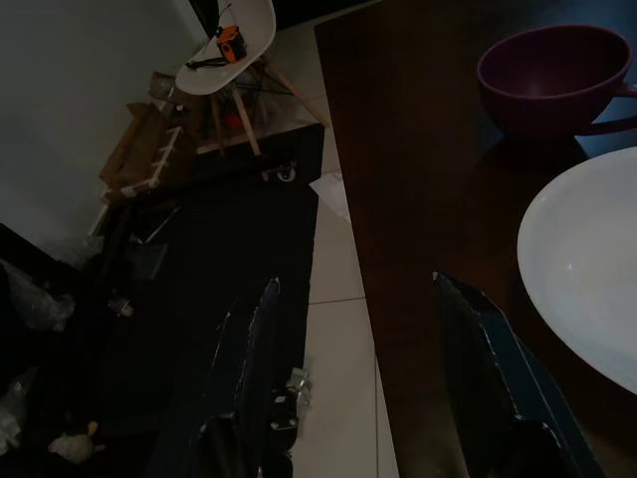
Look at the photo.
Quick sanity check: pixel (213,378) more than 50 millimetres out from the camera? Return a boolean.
True

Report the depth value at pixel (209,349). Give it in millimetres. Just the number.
77

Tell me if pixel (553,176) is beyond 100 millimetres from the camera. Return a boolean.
True

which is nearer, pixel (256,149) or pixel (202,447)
pixel (202,447)

